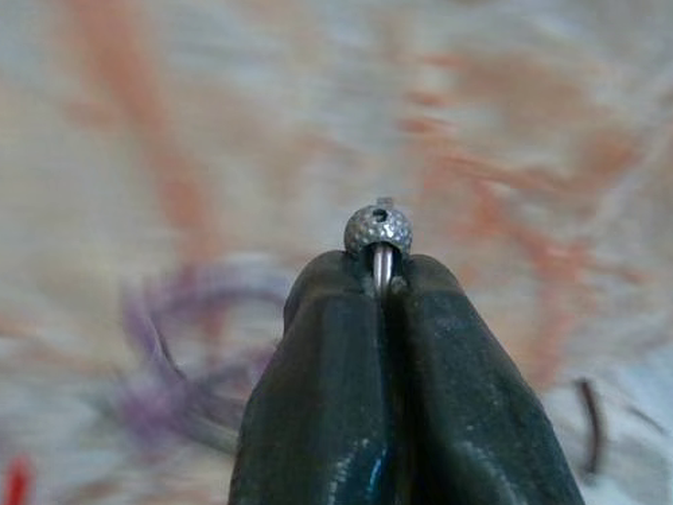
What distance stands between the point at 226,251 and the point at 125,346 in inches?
3.30

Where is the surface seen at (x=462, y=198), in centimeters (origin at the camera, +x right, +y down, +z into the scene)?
(8.1, -3.5, 34.8)

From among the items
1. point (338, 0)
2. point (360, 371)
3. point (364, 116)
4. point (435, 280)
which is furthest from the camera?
point (364, 116)

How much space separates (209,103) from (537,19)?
17.9cm

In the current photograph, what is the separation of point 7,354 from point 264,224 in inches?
6.00

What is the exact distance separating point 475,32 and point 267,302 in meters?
0.193

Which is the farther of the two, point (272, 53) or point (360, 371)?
point (272, 53)

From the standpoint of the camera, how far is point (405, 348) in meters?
0.069

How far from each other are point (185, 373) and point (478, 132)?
0.770 ft

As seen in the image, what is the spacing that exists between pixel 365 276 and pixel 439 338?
22 millimetres

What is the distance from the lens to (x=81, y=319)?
11.42 inches

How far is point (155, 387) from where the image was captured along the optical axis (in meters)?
0.343

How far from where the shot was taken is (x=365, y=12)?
0.807 feet

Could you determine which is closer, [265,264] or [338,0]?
[338,0]

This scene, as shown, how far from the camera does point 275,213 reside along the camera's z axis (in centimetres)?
29.6

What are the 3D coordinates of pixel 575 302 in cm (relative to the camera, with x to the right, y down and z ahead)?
(21.8, 4.5, 49.3)

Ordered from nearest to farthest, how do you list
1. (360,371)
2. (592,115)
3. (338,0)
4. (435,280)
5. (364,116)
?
1. (360,371)
2. (435,280)
3. (338,0)
4. (364,116)
5. (592,115)

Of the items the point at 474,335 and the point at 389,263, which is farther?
the point at 389,263

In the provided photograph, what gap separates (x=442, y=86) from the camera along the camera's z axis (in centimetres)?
28.8

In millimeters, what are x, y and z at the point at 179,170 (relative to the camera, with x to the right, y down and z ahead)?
(-76, -40, 260)

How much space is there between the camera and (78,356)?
0.305 metres

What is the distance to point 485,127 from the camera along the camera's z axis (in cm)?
31.8

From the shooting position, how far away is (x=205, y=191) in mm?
272
